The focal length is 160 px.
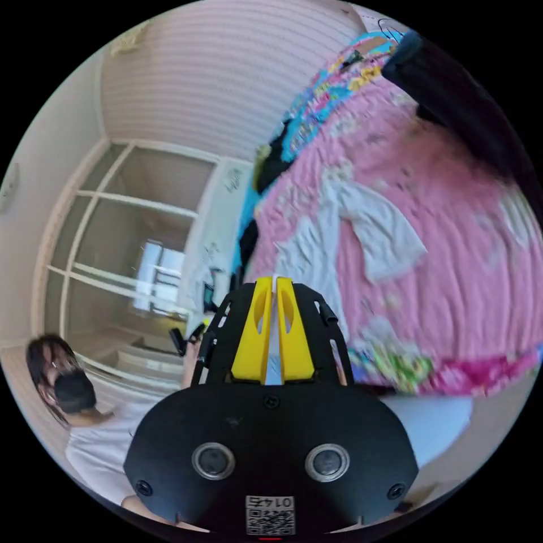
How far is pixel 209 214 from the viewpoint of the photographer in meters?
1.845

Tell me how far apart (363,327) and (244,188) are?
2270 millimetres

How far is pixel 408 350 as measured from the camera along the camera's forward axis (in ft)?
0.770

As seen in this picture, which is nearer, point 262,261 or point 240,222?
point 262,261

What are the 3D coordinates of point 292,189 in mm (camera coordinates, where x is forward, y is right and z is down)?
(796, 109, -491)

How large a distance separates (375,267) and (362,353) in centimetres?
21.3

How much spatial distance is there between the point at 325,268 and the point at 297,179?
0.566m

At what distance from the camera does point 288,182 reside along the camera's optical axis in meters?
0.864

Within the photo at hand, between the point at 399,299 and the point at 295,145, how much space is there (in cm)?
121.4

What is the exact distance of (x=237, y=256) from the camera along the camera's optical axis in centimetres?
173.6

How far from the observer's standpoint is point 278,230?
2.877 ft

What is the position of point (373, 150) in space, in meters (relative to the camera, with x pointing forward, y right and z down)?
(0.347, 0.318, -0.406)

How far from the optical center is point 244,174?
80.67 inches

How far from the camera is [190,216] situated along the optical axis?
1.888 meters

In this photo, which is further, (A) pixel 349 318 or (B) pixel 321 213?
(B) pixel 321 213

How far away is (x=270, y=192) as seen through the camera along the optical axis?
1159 millimetres

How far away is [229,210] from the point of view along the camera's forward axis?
1.934 meters

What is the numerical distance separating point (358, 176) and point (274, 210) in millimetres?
656

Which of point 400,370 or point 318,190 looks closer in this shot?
point 400,370

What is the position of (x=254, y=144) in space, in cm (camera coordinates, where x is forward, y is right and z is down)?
(181.9, -26.6, -192.7)

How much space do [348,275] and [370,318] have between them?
13.0cm

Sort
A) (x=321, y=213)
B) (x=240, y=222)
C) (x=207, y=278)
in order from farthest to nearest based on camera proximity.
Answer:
1. (x=240, y=222)
2. (x=207, y=278)
3. (x=321, y=213)

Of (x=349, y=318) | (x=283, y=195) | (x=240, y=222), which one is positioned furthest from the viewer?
(x=240, y=222)
